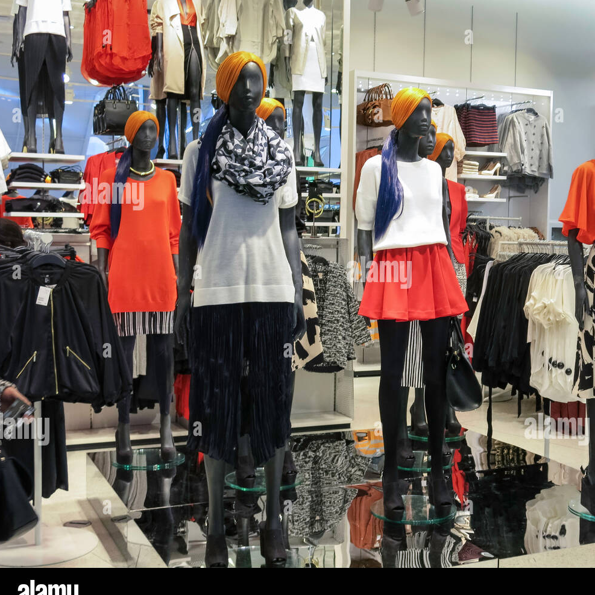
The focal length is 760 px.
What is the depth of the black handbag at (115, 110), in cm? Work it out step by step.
Endpoints: (115, 85), (115, 135)
Actual size ≈ 33.3 cm
Size in pixels = 135 − 85 = 50 px
Depth = focal length × actual size / size in pixels = 760 × 33.3 / 50 = 506.2 cm
